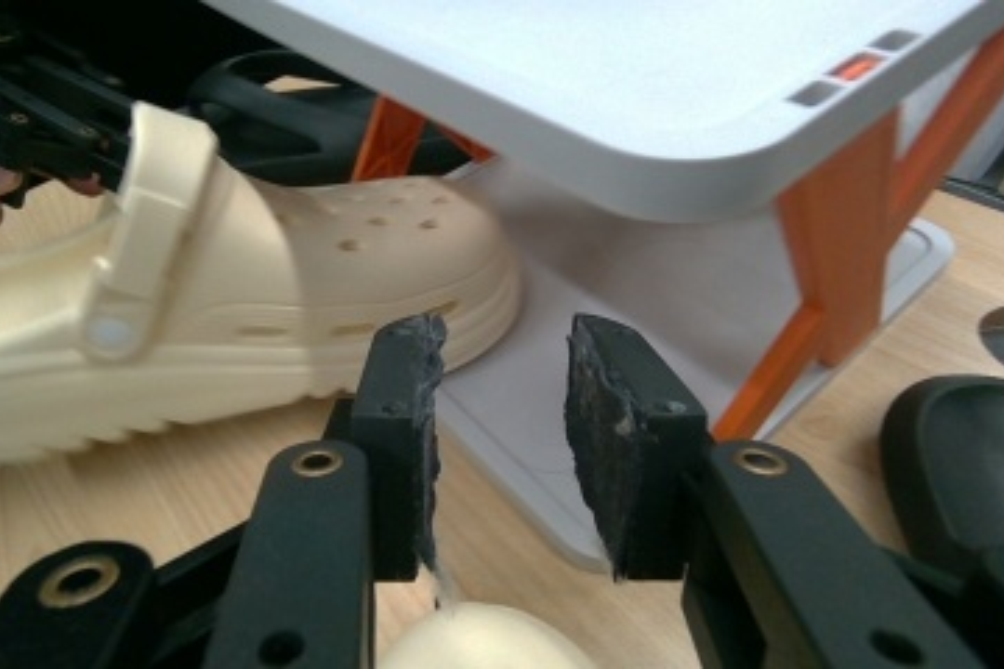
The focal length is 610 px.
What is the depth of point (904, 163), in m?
0.17
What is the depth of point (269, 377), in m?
0.25
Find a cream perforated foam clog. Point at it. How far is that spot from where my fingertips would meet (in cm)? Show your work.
Where the fingertips would meet: pixel (501, 369), depth ≈ 11.2 cm
Cream perforated foam clog: pixel (193, 313), depth ≈ 22.8 cm
Ahead = object depth − fingertip depth = 22.8 − 11.2 = 11.6 cm
Right of the fingertips ≈ -10.7 cm
Down from the fingertips ≈ -1.4 cm
Straight-line distance = √(ahead² + right² + down²) = √(11.6² + (-10.7)² + (-1.4)²) = 15.8 cm
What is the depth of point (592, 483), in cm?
9.1
